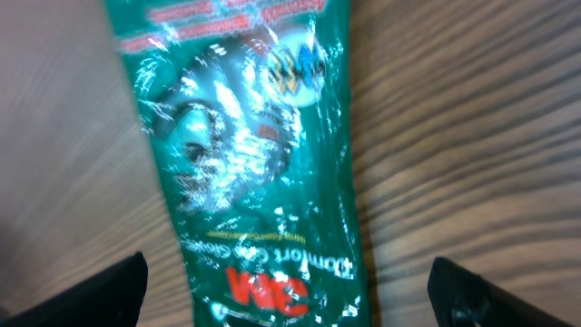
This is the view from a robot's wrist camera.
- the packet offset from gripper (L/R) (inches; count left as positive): 1.0
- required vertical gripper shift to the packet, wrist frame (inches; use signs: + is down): -2.2
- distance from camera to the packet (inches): 5.7
